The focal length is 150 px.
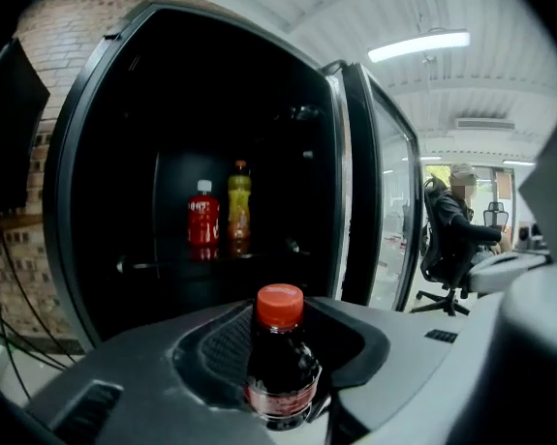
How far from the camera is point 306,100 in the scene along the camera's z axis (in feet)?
0.796

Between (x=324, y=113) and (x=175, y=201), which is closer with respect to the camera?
(x=324, y=113)

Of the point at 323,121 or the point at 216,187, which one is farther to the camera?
the point at 216,187

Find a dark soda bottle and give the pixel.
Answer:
(277,364)

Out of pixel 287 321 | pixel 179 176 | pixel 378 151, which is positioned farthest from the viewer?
pixel 179 176

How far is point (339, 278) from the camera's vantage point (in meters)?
0.240

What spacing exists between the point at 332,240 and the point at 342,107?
9.80 inches

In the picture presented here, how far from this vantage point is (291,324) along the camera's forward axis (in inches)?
3.20

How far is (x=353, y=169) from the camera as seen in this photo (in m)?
0.224

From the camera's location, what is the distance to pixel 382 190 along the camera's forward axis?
0.194 metres

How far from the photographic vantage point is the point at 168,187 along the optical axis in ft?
1.089

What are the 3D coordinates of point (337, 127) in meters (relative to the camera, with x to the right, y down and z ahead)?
(0.106, -0.170, 0.225)

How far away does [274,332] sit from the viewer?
80 mm

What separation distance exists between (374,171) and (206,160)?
16.24 inches

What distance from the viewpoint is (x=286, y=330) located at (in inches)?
3.16

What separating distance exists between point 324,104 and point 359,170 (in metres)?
0.149

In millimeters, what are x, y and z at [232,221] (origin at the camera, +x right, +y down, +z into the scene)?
(-119, -4, 362)

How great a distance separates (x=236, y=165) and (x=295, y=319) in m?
0.383
